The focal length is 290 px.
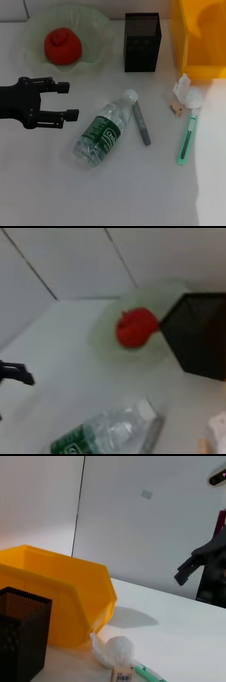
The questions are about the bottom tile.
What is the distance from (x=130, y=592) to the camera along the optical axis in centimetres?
79.3

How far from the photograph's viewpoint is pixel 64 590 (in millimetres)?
443

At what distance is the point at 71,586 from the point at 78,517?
19.59 inches

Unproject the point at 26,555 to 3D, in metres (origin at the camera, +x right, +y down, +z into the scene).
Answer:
(-0.179, -0.028, 0.597)

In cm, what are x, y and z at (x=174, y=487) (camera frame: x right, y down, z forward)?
(17.1, -22.7, 80.1)

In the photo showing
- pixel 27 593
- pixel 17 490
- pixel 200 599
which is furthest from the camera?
pixel 200 599

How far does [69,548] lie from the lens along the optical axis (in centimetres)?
90.9

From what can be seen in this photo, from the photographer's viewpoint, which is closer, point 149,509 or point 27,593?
point 27,593

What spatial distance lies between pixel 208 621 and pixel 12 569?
0.473 metres

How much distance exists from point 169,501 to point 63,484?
11.67 inches

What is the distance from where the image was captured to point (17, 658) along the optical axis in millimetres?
343

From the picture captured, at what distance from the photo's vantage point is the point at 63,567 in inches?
22.83

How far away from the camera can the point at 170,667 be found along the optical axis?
484 mm

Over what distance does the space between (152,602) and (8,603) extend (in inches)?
16.75

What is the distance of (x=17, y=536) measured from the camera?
610mm

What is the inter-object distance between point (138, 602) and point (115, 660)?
0.998 ft

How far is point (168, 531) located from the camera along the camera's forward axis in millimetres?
835

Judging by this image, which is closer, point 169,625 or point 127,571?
point 169,625

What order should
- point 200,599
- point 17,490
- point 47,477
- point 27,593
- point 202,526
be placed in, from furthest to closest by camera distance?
point 200,599, point 202,526, point 47,477, point 17,490, point 27,593

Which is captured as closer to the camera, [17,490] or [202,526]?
[17,490]

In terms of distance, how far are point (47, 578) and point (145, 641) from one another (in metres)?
0.231

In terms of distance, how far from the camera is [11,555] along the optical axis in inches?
22.13

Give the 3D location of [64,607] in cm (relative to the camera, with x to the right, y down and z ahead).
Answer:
(-7.6, 6.1, 45.3)
